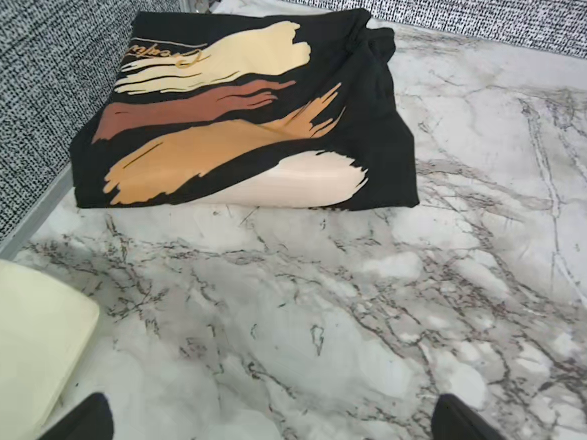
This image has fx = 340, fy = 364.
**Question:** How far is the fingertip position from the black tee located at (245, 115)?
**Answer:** Around 23.3cm, I'd say.

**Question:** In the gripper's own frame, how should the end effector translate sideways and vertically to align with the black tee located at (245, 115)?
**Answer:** Go 1.9cm to the left and 3.2cm up.

